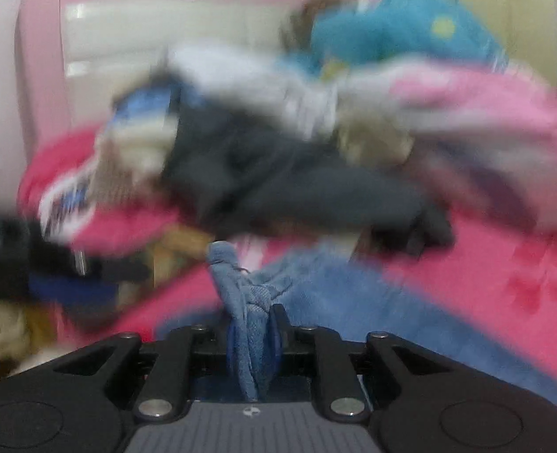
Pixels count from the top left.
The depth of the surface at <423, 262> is 31.9 cm.
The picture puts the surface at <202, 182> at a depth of 33.5 cm.
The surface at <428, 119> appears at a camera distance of 45.2 cm.
